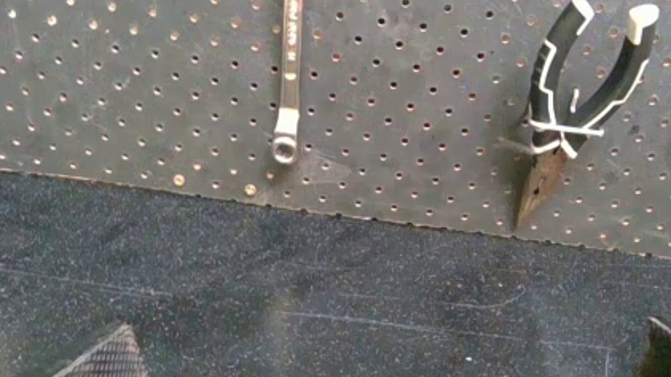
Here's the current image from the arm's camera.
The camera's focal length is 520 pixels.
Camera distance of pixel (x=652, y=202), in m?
0.355 metres.

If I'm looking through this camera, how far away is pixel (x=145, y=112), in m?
0.369 metres.

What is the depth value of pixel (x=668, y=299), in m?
0.340 metres.

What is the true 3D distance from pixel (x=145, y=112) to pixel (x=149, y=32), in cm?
5.7 centimetres.

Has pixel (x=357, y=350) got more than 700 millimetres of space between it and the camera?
No.

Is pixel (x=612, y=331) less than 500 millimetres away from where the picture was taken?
Yes.

